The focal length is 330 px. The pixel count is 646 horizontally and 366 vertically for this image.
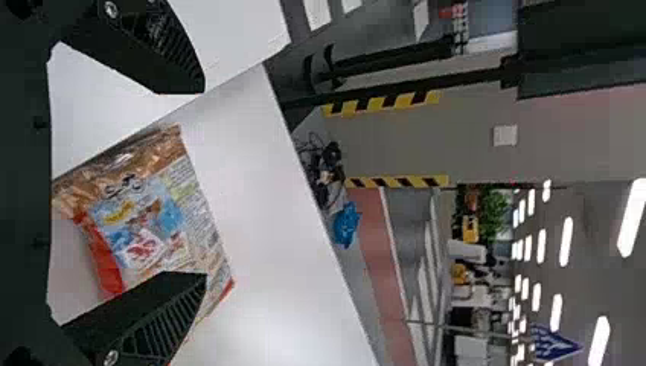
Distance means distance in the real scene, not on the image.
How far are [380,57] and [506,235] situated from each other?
11882mm

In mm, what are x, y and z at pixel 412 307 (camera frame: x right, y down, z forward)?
(1259, 1886, 4950)

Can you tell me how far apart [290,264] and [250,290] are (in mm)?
112

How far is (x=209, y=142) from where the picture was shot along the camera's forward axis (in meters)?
0.438

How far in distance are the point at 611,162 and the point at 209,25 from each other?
91.13 inches

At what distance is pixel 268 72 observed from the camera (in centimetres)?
180.5

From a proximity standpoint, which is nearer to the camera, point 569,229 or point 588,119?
point 588,119

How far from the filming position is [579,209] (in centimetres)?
595.4

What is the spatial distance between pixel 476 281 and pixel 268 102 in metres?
10.256

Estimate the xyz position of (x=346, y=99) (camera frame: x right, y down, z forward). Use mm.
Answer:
(80, -355, 1439)

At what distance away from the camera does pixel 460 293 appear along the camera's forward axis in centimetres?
911.0

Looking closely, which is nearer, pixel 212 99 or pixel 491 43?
pixel 212 99

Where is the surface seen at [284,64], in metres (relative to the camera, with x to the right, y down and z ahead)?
(-0.258, -0.684, 1.934)

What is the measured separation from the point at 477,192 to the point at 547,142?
27.977 ft

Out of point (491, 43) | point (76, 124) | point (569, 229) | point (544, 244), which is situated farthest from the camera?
point (491, 43)

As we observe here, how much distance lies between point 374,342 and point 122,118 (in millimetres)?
3562

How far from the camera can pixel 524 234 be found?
33.605 feet

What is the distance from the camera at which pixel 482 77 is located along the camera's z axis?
119.6 cm

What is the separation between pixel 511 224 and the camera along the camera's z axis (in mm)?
11731

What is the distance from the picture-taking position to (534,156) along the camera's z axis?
2.014 meters

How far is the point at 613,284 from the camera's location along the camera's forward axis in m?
4.593

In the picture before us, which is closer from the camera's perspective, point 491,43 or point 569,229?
point 569,229

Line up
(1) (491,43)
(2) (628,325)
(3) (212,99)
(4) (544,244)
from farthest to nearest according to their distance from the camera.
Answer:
(1) (491,43), (4) (544,244), (2) (628,325), (3) (212,99)
